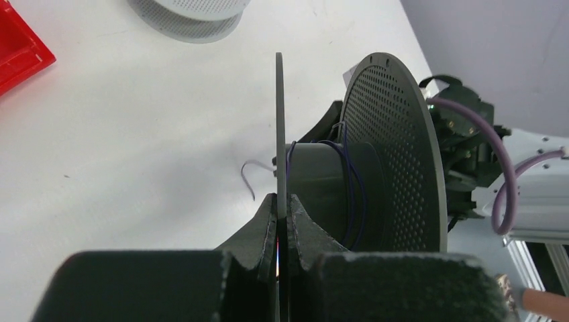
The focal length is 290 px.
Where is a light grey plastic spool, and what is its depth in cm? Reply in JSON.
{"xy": [188, 30], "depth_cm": 47.3}
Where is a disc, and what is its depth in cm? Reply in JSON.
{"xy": [386, 117], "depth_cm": 17.1}
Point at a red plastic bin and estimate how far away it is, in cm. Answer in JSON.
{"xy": [26, 56], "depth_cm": 33.9}
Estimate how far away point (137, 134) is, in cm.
41.8
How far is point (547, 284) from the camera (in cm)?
85.8
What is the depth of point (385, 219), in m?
0.160
